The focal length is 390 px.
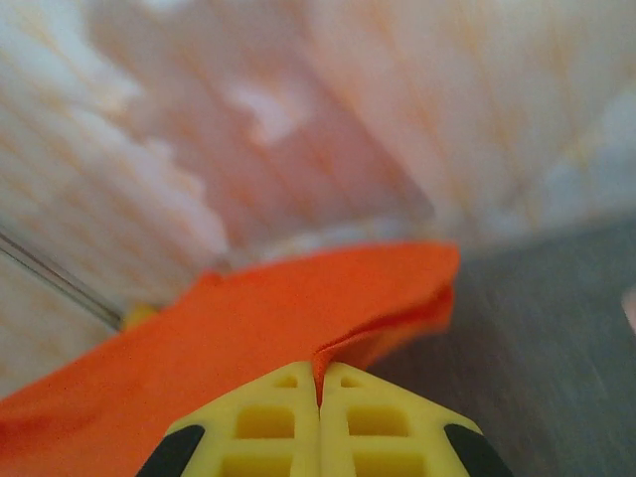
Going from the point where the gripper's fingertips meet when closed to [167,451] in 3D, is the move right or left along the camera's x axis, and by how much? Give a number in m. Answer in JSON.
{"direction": "left", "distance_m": 0.024}

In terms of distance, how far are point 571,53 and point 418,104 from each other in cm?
15.6

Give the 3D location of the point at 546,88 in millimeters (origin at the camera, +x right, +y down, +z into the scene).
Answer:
(241, -157, 414)

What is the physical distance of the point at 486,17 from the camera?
379 mm

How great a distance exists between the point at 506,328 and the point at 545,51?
0.972 ft

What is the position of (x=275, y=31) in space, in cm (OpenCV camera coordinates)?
(-5.1, -22.3, 42.2)

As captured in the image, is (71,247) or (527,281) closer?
(527,281)

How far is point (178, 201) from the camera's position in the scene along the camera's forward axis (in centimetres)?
62.0

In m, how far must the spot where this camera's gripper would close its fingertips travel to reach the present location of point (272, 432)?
0.023

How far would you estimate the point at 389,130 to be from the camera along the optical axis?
0.477 metres

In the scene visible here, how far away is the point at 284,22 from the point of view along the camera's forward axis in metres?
0.414

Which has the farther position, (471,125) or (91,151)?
(91,151)

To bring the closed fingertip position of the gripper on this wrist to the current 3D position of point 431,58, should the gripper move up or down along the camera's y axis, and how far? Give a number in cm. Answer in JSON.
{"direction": "up", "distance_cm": 22.5}

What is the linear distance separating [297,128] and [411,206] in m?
0.191

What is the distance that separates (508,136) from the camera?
456mm

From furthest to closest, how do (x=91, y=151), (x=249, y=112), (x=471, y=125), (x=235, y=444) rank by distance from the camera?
(x=91, y=151) > (x=249, y=112) > (x=471, y=125) > (x=235, y=444)

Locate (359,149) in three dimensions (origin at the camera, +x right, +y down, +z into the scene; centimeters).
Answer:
(4.8, -11.1, 50.3)

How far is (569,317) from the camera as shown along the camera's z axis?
407mm

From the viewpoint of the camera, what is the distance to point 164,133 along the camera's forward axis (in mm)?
536

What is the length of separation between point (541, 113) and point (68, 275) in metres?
0.897

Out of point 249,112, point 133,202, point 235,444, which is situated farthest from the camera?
point 133,202

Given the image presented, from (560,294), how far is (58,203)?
2.545ft

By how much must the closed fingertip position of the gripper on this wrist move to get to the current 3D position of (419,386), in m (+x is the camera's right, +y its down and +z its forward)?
(0.112, 0.139, 0.353)

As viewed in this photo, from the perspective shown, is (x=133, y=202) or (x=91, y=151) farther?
(x=133, y=202)

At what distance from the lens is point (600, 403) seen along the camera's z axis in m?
0.342

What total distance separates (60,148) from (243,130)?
304 millimetres

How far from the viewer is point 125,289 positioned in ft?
2.709
